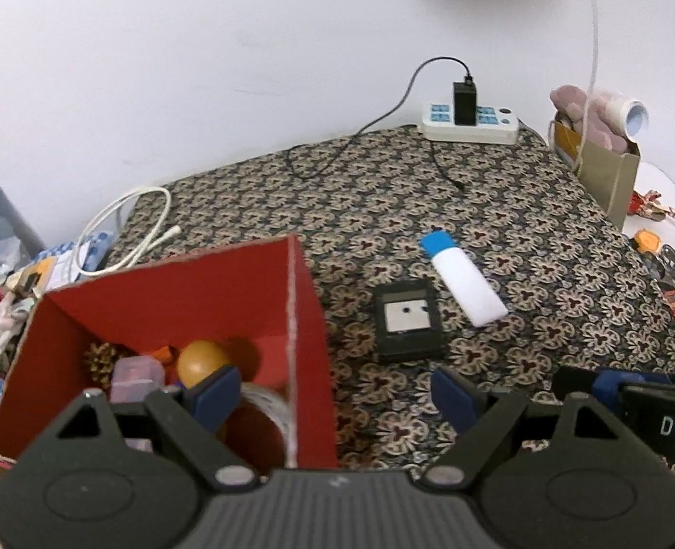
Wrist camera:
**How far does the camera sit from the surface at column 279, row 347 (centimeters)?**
That's 34.9 centimeters.

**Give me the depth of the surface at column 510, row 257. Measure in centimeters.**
Estimated at 37.2 centimeters.

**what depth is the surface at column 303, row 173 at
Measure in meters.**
It's roughly 0.563 meters from the lens.

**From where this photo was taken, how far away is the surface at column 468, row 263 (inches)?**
It's about 14.1 inches away.

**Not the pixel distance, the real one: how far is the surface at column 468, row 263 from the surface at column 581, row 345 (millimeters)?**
147 millimeters

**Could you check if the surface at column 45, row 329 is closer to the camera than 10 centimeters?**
Nope.

